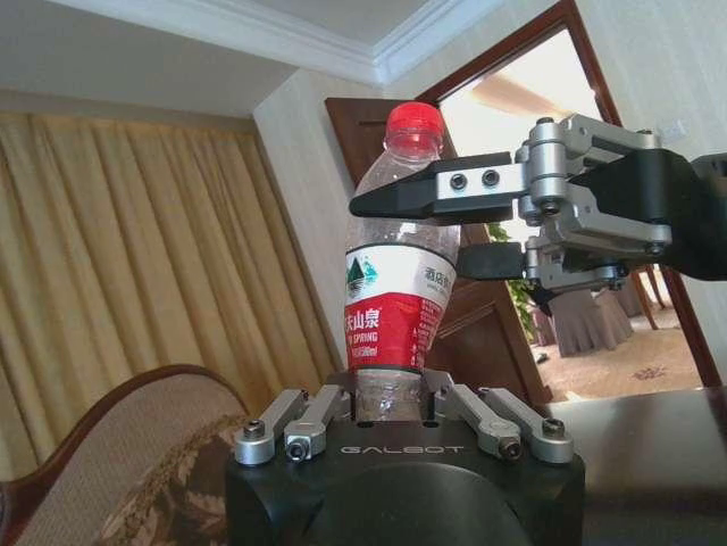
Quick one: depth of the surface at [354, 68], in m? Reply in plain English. The picture puts the surface at [354, 68] at a depth of 2.57 meters.
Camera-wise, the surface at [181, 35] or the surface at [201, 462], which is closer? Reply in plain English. Out of the surface at [181, 35] and the surface at [201, 462], closest to the camera is the surface at [201, 462].
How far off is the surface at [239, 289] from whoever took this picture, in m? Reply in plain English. In this image, the depth of the surface at [239, 289] is roughly 2.49 meters.
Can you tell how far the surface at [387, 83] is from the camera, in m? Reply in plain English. The picture puts the surface at [387, 83] at a depth of 2.74 meters.
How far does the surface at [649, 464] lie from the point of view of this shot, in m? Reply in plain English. The surface at [649, 464] sits 0.48 meters from the camera.
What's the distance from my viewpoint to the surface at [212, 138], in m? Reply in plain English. The estimated depth of the surface at [212, 138] from the camera is 2.74 meters.
